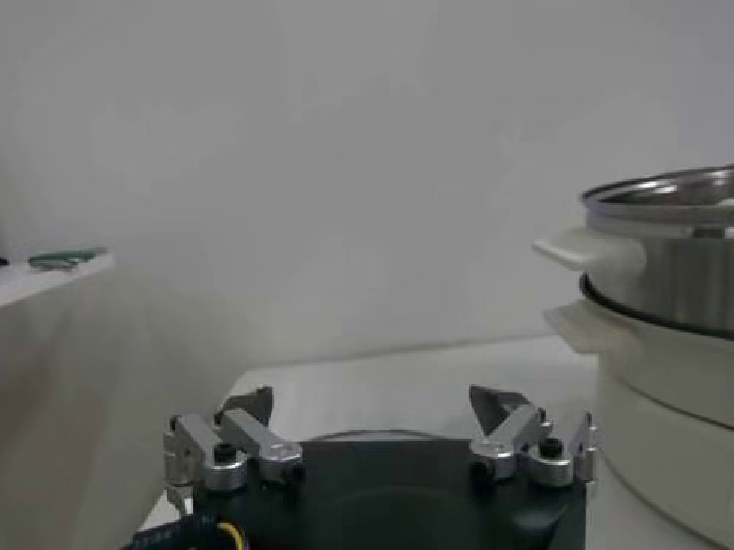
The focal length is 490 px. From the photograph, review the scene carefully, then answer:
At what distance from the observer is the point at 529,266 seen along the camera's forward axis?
687 millimetres

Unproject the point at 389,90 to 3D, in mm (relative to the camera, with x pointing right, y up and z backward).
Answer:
(28, 239, -643)

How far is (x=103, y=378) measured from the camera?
0.755 meters

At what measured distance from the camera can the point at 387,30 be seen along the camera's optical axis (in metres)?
0.627

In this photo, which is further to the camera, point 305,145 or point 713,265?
point 305,145

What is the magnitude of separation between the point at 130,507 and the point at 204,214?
523 millimetres

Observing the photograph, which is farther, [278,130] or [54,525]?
[54,525]

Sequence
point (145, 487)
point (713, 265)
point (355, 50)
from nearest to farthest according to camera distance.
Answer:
point (713, 265) < point (355, 50) < point (145, 487)

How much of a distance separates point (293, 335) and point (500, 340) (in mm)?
297

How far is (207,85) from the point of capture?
0.651 meters

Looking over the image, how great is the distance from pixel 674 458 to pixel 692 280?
11.5 centimetres

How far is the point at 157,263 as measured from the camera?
709mm

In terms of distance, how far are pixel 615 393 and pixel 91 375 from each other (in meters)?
0.734

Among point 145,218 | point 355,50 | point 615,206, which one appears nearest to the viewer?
point 615,206

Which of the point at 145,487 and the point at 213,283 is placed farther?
the point at 145,487

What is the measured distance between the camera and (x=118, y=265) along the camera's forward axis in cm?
71.3

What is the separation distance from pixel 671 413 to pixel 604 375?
6.6cm

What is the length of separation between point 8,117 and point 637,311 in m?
0.804

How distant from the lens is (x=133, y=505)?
80.6 centimetres

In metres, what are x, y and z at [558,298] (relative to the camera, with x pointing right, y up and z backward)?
(0.264, -0.032, -0.696)

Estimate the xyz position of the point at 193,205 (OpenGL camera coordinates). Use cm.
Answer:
(-24.6, 9.8, -68.8)

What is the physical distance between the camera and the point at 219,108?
65.7cm

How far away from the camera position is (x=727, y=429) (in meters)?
0.285
